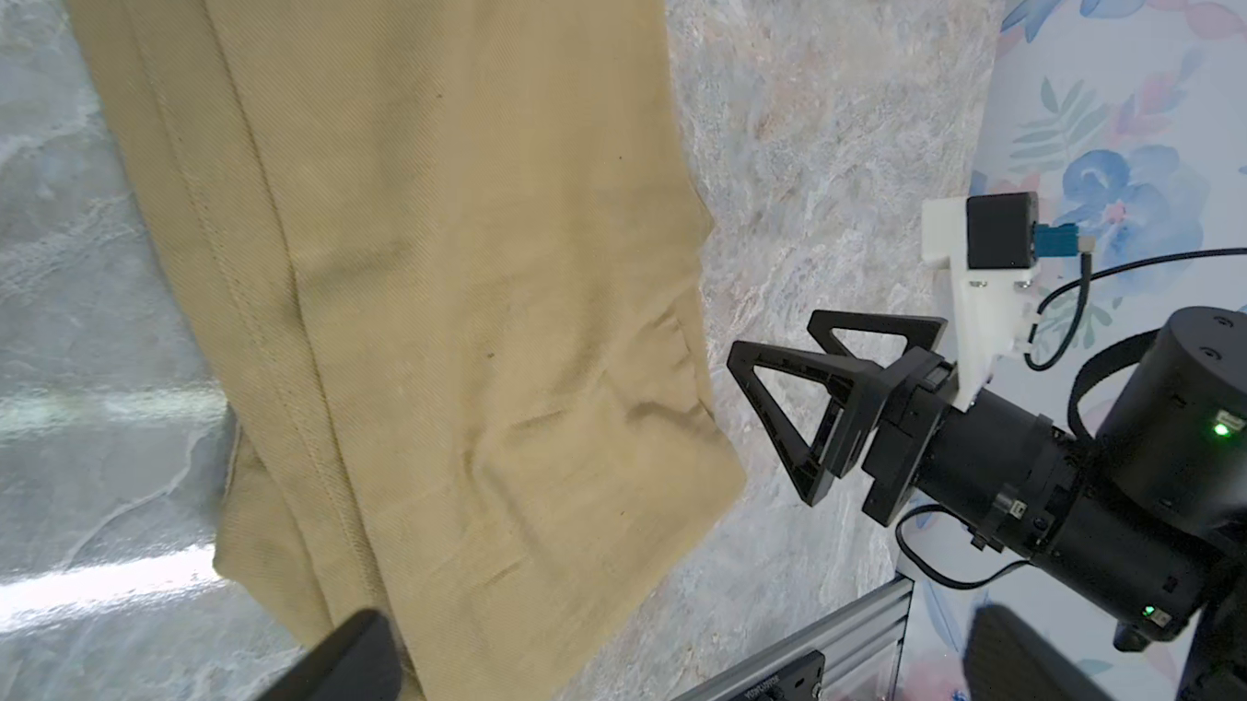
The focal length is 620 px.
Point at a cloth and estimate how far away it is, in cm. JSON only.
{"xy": [385, 146], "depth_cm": 27.3}
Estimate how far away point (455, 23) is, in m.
0.286
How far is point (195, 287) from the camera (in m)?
0.235
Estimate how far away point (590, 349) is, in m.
0.362
